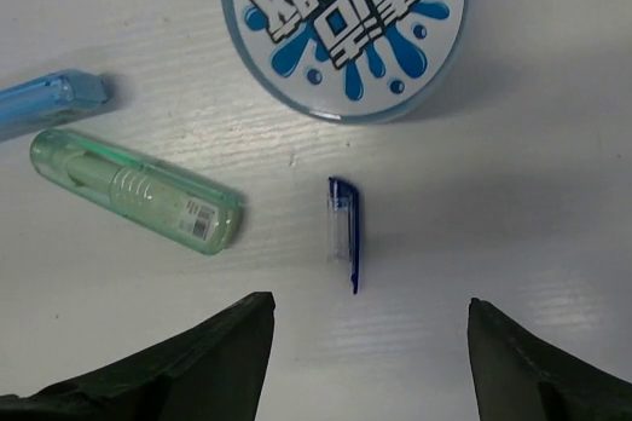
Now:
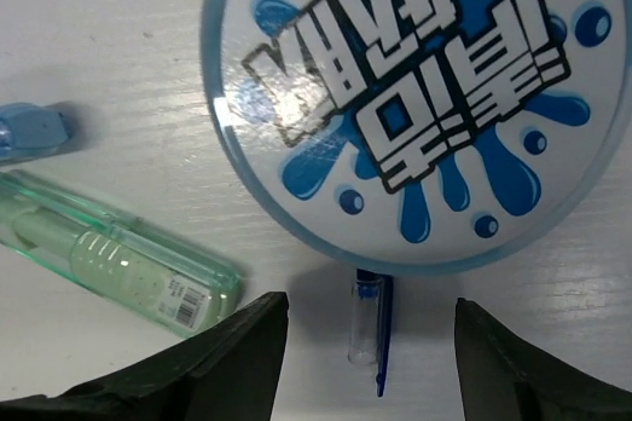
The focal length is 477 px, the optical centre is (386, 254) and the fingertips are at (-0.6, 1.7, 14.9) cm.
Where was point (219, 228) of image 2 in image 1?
[221, 164]
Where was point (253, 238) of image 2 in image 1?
[247, 170]
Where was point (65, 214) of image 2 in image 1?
[105, 156]
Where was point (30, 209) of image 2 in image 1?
[79, 153]
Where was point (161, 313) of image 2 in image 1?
[181, 229]
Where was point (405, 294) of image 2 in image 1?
[367, 205]
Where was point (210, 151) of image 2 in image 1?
[216, 103]
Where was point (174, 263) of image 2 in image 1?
[190, 188]
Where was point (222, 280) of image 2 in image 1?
[227, 200]
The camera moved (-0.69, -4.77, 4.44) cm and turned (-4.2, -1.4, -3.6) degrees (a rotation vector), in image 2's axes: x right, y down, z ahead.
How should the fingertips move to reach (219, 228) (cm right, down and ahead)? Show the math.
Match in image 1: (221, 164)
Lens distortion: small
Without the rotation = (221, 164) rotated by (4.2, 1.4, 3.6) degrees = (238, 118)
Parallax in y = 118 - 228 = -110 px
Pixels from centre = 118 - 254 = -136 px
Depth = (focal length * move down - pixels from centre * move ahead) / parallax = (477 * (-4.77) - (-136) * 4.44) / (-110) = (-2275.29 - (-603.84)) / (-110) = -1671.45 / (-110) = 15.2 cm
Right of the camera = (x - centre x) * depth / focal length = (219 - 386) * 15.2 / 477 = -5.3 cm
Down from the camera = (y - centre y) * depth / focal length = (228 - 254) * 15.2 / 477 = -0.8 cm
From the fingertips = (right, down, depth) - fingertips = (-5.3, -0.8, 15.2) - (-0.6, 1.7, 14.9) = (-4.7, -2.5, 0.3) cm
Would closing now pinch that exact spot? no
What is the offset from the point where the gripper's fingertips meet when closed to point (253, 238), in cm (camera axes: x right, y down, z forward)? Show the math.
Match in image 1: (247, 170)
Lens distortion: small
Without the rotation = (247, 170) rotated by (4.2, 1.4, 3.6) degrees = (264, 126)
Parallax in y = 126 - 238 = -112 px
Pixels from centre = 126 - 254 = -128 px
Depth = (focal length * move down - pixels from centre * move ahead) / parallax = (477 * (-4.77) - (-128) * 4.44) / (-112) = (-2275.29 - (-568.32)) / (-112) = -1706.97 / (-112) = 15.2 cm
Right of the camera = (x - centre x) * depth / focal length = (253 - 386) * 15.2 / 477 = -4.2 cm
Down from the camera = (y - centre y) * depth / focal length = (238 - 254) * 15.2 / 477 = -0.5 cm
From the fingertips = (right, down, depth) - fingertips = (-4.2, -0.5, 15.2) - (-0.6, 1.7, 14.9) = (-3.6, -2.2, 0.3) cm
Would closing now pinch that exact spot? no
